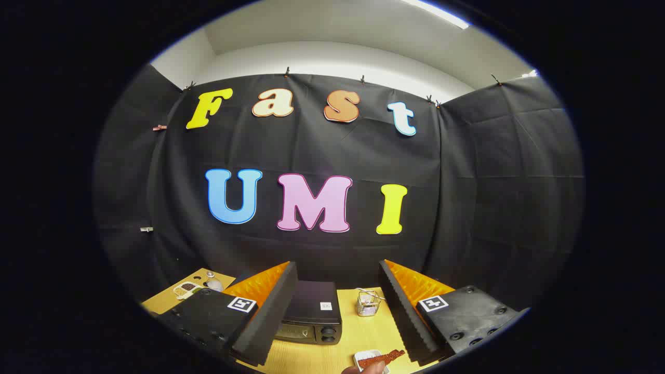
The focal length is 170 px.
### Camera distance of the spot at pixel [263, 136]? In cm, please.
It's about 78 cm away.

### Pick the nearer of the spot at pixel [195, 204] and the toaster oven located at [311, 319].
The nearer one is the toaster oven located at [311, 319].

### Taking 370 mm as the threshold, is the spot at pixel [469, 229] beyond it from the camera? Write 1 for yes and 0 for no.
1

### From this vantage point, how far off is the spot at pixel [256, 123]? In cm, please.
The camera is 77 cm from the spot at pixel [256, 123].

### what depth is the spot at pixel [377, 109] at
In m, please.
0.89 m, roughly.

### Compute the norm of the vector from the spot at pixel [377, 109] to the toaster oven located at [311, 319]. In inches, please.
Roughly 45 in in a straight line.

